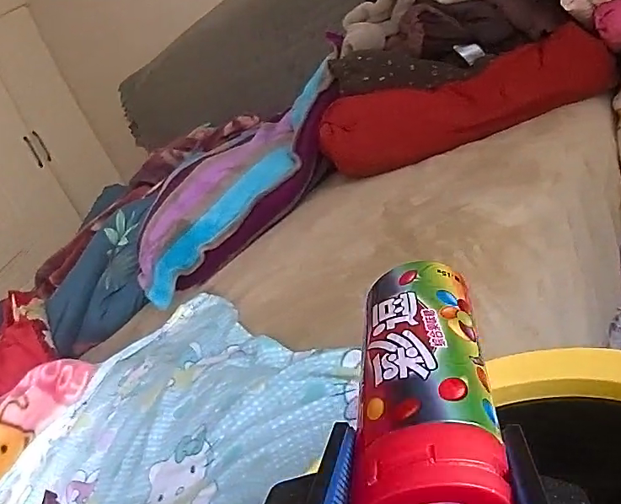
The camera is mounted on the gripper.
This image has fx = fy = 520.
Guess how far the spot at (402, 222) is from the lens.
2.1 feet.
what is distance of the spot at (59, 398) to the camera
2.4 feet.
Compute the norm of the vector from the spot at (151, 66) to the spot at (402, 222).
6.6 feet.
